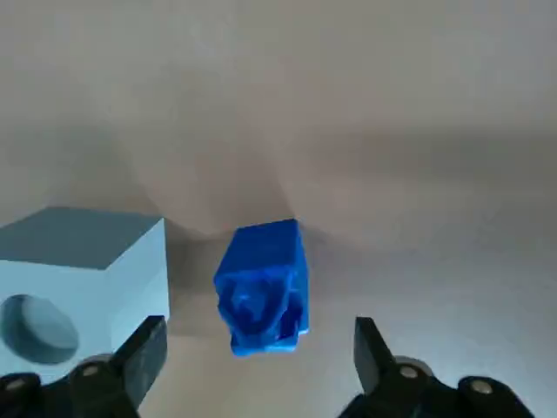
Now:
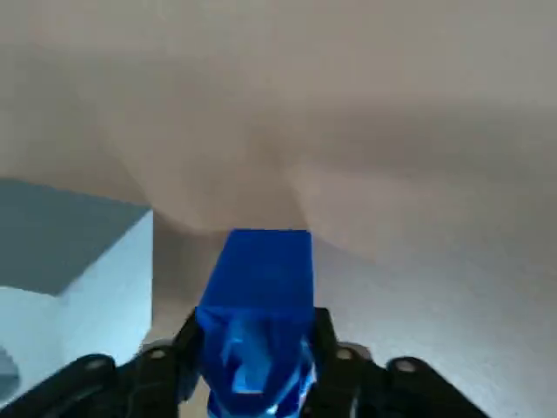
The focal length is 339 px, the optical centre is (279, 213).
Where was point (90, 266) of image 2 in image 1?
[123, 254]
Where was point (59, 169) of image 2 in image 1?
[91, 194]
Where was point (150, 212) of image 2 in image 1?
[163, 219]
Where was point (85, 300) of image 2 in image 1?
[121, 279]
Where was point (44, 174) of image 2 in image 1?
[80, 200]
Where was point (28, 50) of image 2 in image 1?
[66, 110]
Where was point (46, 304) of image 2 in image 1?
[96, 278]
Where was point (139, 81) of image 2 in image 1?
[146, 121]
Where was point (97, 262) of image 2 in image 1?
[127, 252]
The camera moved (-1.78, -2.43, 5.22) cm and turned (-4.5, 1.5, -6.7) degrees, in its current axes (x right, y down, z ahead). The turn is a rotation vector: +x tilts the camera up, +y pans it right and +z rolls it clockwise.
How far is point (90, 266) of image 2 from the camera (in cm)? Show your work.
Match in image 1: (123, 254)
Lens distortion: small
Corrected for the turn = (123, 254) rotated by (4.5, -1.5, 6.7) degrees = (111, 208)
Shift in y = 208 - 266 = -58 px
Pixels from centre = 208 - 213 = -5 px
Depth = (focal length * move down - pixels from centre * move ahead) / shift = (339 * (-2.43) - (-5) * 5.22) / (-58) = (-823.77 - (-26.1)) / (-58) = -797.67 / (-58) = 13.8 cm
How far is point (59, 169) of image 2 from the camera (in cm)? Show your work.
Match in image 1: (91, 194)
Lens distortion: small
Corrected for the turn = (91, 194) rotated by (4.5, -1.5, 6.7) degrees = (82, 144)
Shift in y = 144 - 169 = -25 px
Pixels from centre = 144 - 213 = -69 px
Depth = (focal length * move down - pixels from centre * move ahead) / shift = (339 * (-2.43) - (-69) * 5.22) / (-25) = (-823.77 - (-360.18)) / (-25) = -463.59 / (-25) = 18.5 cm
